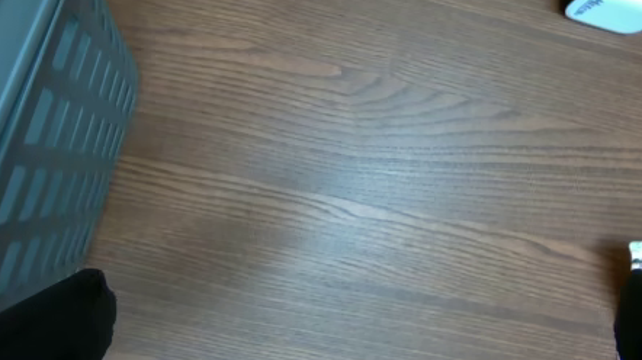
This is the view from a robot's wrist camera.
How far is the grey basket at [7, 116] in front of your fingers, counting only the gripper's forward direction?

3.1 inches.

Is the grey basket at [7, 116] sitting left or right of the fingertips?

Left.

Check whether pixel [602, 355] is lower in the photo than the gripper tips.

Yes.

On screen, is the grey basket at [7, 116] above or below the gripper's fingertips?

Above.

